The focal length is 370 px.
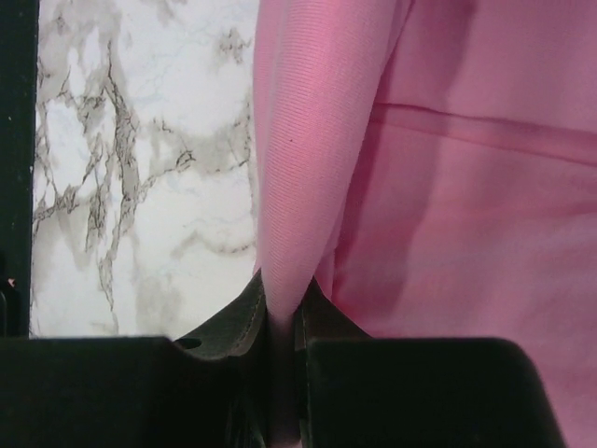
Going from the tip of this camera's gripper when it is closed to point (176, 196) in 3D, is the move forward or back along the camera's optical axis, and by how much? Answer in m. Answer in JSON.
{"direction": "forward", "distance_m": 0.049}

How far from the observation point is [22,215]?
256 mm

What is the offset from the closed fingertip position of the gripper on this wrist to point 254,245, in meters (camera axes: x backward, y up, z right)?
(-0.034, 0.010, -0.017)

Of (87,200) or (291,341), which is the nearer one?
(291,341)

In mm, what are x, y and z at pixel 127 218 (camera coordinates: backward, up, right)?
(-215, 4, -103)

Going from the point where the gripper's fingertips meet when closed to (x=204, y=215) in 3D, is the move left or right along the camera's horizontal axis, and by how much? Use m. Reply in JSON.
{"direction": "left", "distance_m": 0.044}

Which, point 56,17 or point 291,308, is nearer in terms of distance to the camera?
point 291,308

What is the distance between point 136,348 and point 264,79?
0.149 meters

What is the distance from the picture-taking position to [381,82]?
138 mm

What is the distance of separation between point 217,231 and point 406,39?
12.2 centimetres

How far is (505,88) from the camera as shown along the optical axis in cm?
12.6

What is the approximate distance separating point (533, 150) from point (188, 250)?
0.543 feet

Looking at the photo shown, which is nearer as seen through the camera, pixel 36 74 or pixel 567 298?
pixel 567 298

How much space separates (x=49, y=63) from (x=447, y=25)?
22.6cm

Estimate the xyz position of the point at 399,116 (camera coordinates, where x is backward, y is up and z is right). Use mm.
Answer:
(-140, 42, 38)

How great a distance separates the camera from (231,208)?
185 millimetres

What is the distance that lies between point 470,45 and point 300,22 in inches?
2.77

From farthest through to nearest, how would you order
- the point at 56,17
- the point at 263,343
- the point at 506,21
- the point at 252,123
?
the point at 56,17, the point at 252,123, the point at 506,21, the point at 263,343

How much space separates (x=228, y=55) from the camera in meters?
0.172

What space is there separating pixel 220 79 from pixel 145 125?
0.178ft

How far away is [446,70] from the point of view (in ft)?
0.430

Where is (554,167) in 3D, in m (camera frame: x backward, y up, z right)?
(-0.127, 0.020, 0.089)

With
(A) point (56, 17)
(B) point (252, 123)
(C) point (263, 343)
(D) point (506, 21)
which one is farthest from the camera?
(A) point (56, 17)

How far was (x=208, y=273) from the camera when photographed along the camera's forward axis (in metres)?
0.198

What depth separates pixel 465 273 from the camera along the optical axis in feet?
0.469

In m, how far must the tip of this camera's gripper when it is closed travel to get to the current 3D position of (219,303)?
0.066

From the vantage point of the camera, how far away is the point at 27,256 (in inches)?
10.30
